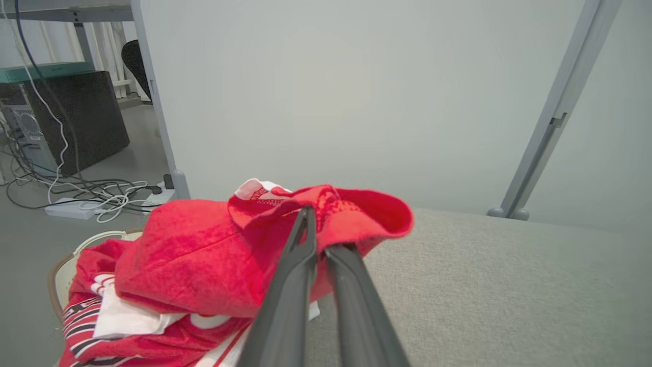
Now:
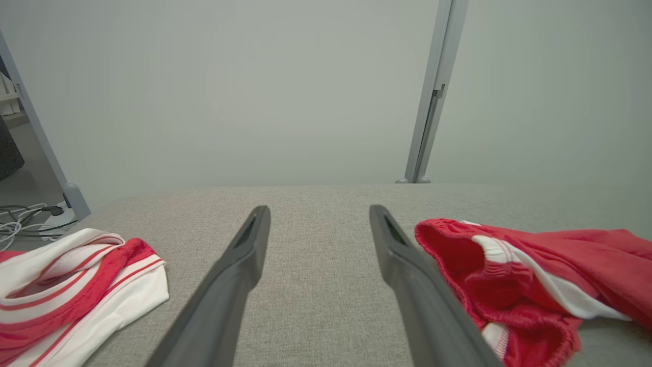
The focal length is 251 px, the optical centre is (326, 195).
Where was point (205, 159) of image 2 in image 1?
[299, 164]
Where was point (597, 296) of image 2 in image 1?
out of view
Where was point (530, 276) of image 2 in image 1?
out of view
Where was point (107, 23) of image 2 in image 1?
[236, 32]
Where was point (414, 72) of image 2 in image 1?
[534, 97]
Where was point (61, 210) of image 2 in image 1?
[160, 190]
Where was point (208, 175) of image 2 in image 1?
[299, 178]
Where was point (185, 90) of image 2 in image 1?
[294, 99]
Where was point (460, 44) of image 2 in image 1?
[592, 71]
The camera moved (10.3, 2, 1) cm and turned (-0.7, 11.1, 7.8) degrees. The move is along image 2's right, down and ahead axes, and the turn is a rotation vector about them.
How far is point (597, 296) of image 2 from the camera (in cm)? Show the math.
Match in image 1: out of view, so can't triangulate
Depth ≈ 18.2 cm
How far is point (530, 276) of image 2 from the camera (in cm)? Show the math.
Match in image 1: out of view, so can't triangulate
Depth ≈ 16.8 cm
